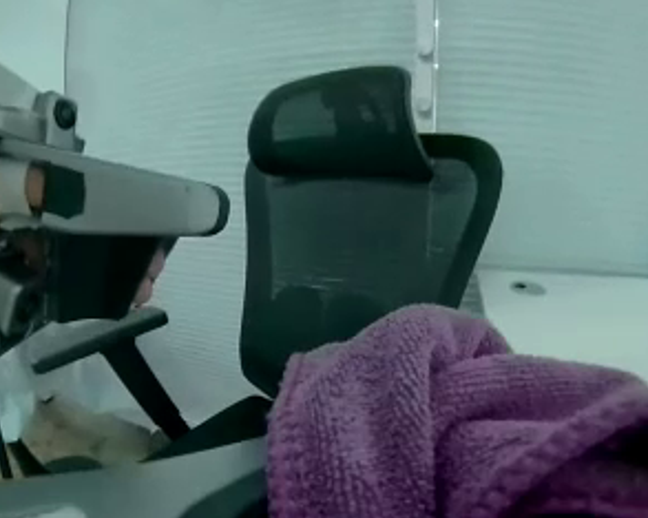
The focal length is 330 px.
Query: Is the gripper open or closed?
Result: I can't tell for sure, because the gripper's jaws aren't clearly visible in this view.
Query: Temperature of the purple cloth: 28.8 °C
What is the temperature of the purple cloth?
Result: The purple cloth is at 28.8 °C.
Query: Judge whether the spot at [354, 233] lies more than 24cm away from the camera.
Result: Yes
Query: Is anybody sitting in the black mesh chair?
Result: No, the black mesh chair is empty.
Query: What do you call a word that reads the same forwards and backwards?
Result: It is called a palindrome.
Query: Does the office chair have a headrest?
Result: Yes, it has a headrest at the top.
